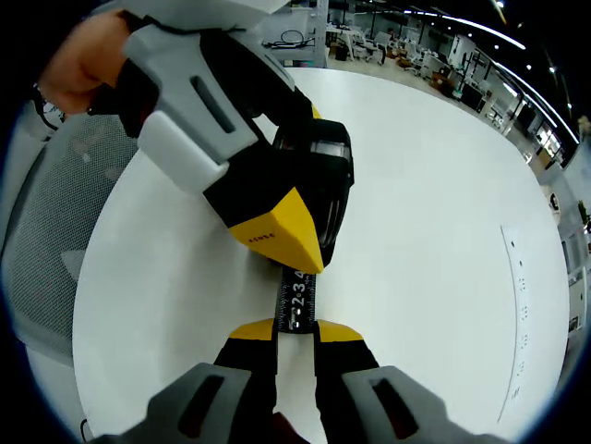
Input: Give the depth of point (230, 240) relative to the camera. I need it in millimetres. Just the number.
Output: 153
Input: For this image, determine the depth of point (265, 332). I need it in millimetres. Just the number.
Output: 89
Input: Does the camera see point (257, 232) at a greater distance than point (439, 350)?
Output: nope
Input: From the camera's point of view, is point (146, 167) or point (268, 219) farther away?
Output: point (146, 167)
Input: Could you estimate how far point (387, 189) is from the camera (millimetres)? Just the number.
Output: 181
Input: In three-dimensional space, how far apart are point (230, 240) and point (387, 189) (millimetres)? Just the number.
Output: 156
